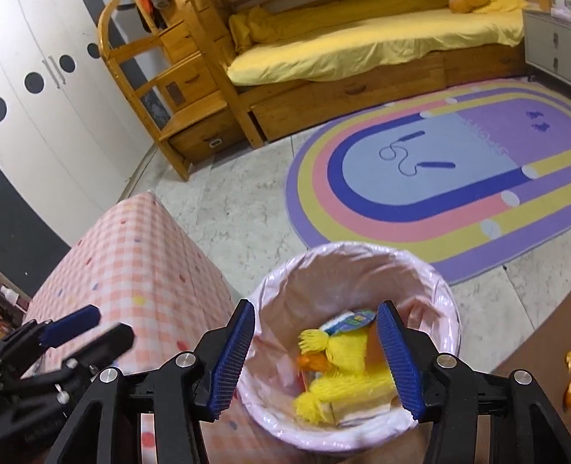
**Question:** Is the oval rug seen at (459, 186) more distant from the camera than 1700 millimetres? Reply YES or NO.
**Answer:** NO

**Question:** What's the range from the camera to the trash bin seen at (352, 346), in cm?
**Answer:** 35 centimetres

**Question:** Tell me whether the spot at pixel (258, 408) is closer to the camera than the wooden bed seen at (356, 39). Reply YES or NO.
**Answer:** YES

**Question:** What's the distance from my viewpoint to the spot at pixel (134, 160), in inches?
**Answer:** 74 inches

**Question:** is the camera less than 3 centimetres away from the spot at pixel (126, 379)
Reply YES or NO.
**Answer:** NO

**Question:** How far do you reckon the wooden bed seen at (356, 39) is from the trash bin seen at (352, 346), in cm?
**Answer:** 117 centimetres

